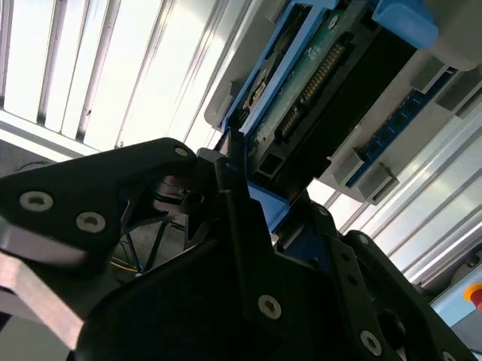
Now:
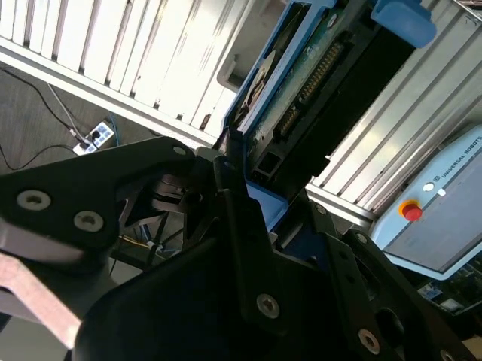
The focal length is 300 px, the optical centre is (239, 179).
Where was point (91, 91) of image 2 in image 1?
[19, 132]
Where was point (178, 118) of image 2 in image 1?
hidden
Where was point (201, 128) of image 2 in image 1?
hidden
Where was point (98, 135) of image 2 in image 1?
hidden
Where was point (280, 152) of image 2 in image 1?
moved
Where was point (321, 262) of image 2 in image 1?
on the gripper
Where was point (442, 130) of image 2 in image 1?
out of view
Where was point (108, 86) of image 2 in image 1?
[43, 124]
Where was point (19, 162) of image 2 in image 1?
out of view
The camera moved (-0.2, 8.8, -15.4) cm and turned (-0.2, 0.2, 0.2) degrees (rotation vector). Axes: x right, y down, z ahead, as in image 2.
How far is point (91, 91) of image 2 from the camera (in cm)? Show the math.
Same point in image 1: (19, 132)
Lens distortion: small
With the camera's turn undone = (19, 132) rotated by (0.2, -0.2, -0.2) degrees = (17, 132)
Shift in x = 17 - 91 = -74 px
Pixels from centre = 17 - 239 = -222 px
Depth = (focal length * move right - pixels from centre * move ahead) / shift = (300 * (-0.2) - (-222) * (-15.4)) / (-74) = (-60 - 3418.8) / (-74) = -3478.8 / (-74) = 47.0 cm
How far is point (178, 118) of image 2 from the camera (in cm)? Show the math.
Same point in image 1: hidden, so can't triangulate
Depth: about 49.0 cm
